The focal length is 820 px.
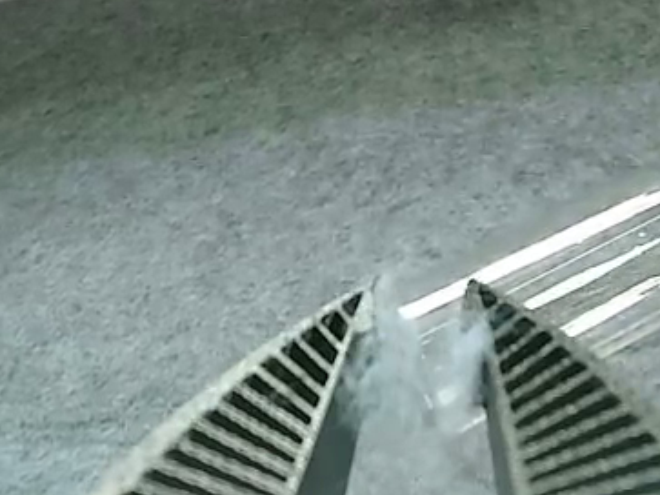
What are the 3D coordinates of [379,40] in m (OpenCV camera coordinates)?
(0.022, -0.096, 0.375)

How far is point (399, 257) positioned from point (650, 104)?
0.113 meters

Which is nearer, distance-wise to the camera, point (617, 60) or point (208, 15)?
point (617, 60)

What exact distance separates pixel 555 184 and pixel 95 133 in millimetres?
215

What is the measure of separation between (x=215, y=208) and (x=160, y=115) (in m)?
0.079

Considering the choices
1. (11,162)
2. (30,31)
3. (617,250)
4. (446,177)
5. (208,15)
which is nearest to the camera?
(617,250)

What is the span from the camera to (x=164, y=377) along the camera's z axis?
0.276 m

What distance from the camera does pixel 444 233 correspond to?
28.2 centimetres

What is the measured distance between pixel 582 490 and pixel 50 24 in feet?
1.482

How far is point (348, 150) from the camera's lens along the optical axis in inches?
12.90

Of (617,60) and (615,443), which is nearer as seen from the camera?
(615,443)

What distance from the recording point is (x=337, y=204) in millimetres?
308

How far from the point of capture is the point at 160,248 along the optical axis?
320 mm

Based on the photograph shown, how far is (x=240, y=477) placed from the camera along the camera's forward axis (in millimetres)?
98

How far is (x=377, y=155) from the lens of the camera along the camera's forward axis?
0.320 meters

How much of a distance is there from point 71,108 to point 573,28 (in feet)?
0.785

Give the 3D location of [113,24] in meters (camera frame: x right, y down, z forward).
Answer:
(-0.117, -0.121, 0.453)

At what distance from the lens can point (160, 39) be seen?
1.412 ft

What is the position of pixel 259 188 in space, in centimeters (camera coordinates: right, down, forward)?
(-2.8, -2.3, 32.8)

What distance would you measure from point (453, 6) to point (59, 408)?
23.9 cm

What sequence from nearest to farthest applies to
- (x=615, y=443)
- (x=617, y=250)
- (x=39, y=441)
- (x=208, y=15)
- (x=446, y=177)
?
(x=615, y=443) < (x=617, y=250) < (x=39, y=441) < (x=446, y=177) < (x=208, y=15)

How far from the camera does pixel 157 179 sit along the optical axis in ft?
1.148

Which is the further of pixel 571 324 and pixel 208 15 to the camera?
pixel 208 15
